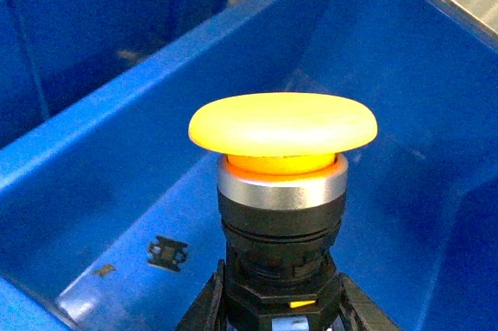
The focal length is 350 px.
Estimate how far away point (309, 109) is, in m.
0.072
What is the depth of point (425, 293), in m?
0.389
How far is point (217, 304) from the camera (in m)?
0.079
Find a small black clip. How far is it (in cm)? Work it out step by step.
Position in the image: (167, 252)
Edges: (148, 248), (185, 259)
Size in pixels = √((185 - 148)² + (259 - 248)²) = 39 px
True size ≈ 3.4 cm
Depth = focal length · true size / size in pixels = 350 · 3.4 / 39 = 30.5 cm
